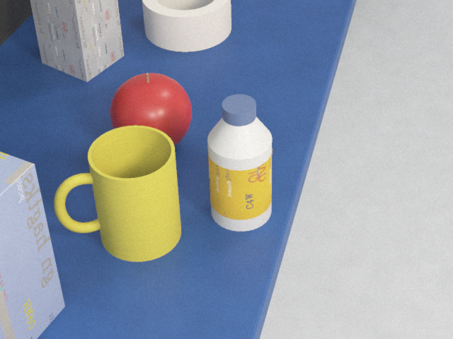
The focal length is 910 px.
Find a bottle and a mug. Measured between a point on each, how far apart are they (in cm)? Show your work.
Bottle: pixel (240, 167), depth ≈ 80.1 cm
Mug: pixel (129, 203), depth ≈ 78.0 cm
Gap across the image ≈ 10.1 cm
Depth gap = 80.1 - 78.0 = 2.1 cm
Distance = √(gap across the image² + depth gap²) = √(10.1² + 2.1²) = 10.3 cm
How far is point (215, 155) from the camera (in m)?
0.81
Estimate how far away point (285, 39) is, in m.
1.10
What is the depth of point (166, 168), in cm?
77.6
